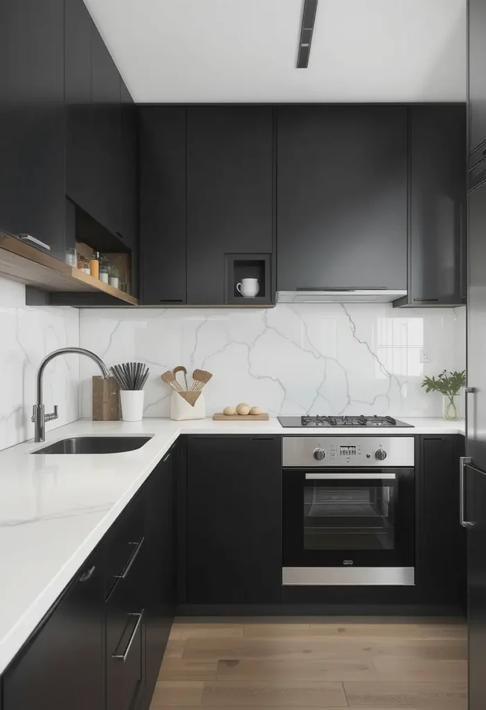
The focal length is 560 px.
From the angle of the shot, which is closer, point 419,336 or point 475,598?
point 475,598

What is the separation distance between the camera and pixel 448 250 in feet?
10.0

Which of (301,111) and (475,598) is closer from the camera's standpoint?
(475,598)

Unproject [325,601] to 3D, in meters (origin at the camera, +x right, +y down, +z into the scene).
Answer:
(0.41, 1.24, 2.83)

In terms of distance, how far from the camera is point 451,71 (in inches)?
107

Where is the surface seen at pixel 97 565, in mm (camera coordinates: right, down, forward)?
(-333, 481, 1290)

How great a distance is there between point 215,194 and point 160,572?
1.92m

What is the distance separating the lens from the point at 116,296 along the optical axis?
2480mm

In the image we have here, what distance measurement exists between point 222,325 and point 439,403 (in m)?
1.38

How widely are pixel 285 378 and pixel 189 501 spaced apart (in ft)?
3.16

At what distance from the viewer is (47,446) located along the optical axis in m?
2.31

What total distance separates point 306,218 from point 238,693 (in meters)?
2.26

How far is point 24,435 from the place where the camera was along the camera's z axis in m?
2.38

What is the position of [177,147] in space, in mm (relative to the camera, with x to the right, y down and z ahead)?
(-353, -1126, 3061)

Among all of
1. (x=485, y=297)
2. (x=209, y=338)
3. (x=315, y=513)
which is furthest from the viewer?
(x=209, y=338)

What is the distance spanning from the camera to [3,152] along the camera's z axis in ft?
4.50

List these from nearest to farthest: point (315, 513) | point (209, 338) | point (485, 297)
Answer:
1. point (485, 297)
2. point (315, 513)
3. point (209, 338)

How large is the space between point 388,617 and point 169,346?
188cm

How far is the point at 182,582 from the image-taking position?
2.83 m

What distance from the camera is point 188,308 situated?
3.34 m

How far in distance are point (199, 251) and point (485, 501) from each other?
1925mm

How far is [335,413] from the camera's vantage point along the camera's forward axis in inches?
133

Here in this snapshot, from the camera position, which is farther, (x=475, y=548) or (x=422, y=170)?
(x=422, y=170)
